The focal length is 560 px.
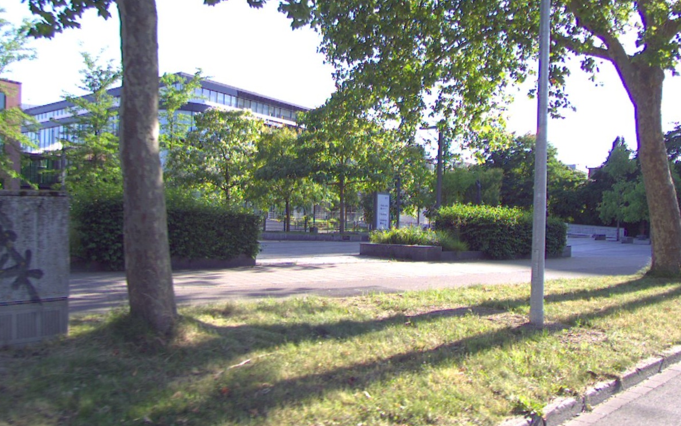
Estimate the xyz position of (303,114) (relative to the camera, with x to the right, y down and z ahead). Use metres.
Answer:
(-1.95, -4.89, 29.28)

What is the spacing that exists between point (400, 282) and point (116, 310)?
651 cm

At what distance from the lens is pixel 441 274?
1275 cm

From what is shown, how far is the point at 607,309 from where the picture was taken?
334 inches

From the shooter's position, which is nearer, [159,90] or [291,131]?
[159,90]

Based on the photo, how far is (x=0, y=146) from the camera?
97.4ft

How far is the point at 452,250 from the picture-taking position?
18073 millimetres

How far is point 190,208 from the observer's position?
41.2 ft

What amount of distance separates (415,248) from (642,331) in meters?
10.3

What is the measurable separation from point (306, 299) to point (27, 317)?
390 centimetres

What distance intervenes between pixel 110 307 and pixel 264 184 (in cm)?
2505

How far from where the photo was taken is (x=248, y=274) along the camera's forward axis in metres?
11.0

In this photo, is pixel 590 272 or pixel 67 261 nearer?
pixel 67 261

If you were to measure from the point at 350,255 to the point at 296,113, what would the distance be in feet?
45.2

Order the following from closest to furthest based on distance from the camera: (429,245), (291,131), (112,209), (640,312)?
(640,312)
(112,209)
(429,245)
(291,131)

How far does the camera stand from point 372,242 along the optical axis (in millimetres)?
18504

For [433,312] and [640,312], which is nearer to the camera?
[433,312]

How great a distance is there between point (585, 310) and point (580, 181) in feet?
234

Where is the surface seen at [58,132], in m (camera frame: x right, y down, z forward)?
(-16.54, -4.53, 31.96)

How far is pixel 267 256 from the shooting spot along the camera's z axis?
15444 mm

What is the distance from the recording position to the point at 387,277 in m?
11.8

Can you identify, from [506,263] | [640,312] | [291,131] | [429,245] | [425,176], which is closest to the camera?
[640,312]

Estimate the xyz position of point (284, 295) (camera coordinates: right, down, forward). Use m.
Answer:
(-0.84, 1.19, 8.33)
